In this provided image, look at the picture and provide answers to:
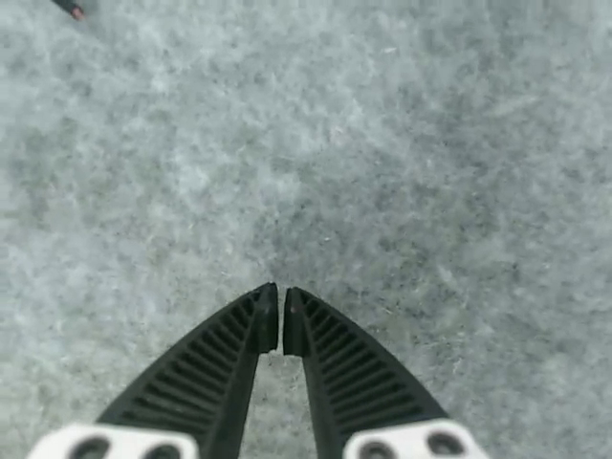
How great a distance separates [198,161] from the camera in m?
0.13

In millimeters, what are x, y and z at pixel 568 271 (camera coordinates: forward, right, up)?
(139, 81, -13)

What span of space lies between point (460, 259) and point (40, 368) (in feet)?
0.44

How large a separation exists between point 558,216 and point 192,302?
0.12 meters

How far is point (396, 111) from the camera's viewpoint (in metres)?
0.13

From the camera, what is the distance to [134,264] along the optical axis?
13.0 centimetres

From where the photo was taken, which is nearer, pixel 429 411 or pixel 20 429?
pixel 429 411

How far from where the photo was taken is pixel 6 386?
0.13 meters

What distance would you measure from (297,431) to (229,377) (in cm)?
5.9

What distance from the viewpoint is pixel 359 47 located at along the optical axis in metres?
0.13

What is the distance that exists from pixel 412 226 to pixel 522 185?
0.04 metres

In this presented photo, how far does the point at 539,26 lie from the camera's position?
0.427 feet

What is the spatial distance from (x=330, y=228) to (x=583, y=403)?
0.342 feet

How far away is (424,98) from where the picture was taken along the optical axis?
130 mm

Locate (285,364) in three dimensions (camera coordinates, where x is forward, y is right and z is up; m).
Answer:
(0.136, -0.010, -0.043)

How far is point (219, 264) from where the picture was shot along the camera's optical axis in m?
0.13

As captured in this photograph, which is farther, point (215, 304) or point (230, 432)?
point (215, 304)

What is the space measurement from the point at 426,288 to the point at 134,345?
0.09 m

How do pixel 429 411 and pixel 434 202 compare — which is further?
pixel 434 202

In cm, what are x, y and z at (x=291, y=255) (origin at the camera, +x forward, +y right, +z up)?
(13.3, -0.8, -0.8)

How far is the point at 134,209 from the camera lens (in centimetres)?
12.8
